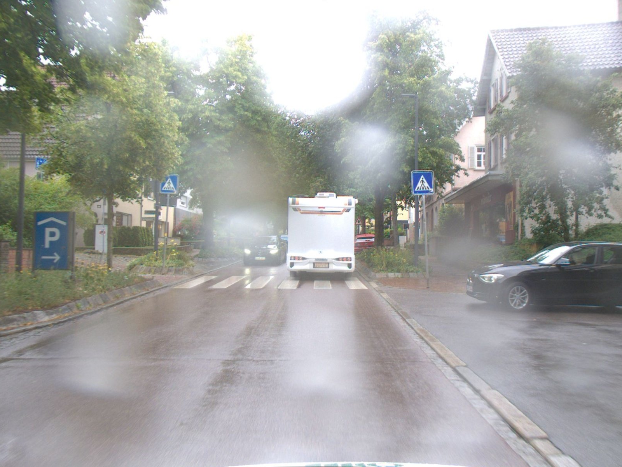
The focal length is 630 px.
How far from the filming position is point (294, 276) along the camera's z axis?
801 inches

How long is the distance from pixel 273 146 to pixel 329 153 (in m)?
7.77

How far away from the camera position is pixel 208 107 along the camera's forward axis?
35.5 metres

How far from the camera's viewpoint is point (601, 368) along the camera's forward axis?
703 centimetres

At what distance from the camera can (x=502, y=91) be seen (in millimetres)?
29379

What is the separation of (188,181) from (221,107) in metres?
4.39

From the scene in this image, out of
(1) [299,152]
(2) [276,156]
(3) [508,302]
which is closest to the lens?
(3) [508,302]

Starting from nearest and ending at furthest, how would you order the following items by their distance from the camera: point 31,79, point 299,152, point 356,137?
point 31,79 → point 356,137 → point 299,152

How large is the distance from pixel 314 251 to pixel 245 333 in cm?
1084

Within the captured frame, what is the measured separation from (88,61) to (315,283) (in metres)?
10.6

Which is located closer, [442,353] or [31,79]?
[442,353]

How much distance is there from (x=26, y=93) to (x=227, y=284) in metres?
9.13

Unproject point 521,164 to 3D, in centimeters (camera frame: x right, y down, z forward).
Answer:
(782, -245, 2322)

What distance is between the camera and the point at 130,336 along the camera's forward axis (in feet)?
30.8

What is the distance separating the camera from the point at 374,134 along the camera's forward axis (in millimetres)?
27337

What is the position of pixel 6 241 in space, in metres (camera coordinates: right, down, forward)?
(-9.38, 0.23, 19.51)

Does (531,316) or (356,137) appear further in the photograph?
(356,137)

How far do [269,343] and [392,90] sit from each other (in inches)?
740

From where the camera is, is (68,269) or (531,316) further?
(68,269)

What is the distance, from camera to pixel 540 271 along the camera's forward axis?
41.5 feet

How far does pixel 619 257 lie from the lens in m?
14.0

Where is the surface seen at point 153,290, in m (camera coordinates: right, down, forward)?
(-4.16, 1.42, 16.65)

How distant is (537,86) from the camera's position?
23845 mm
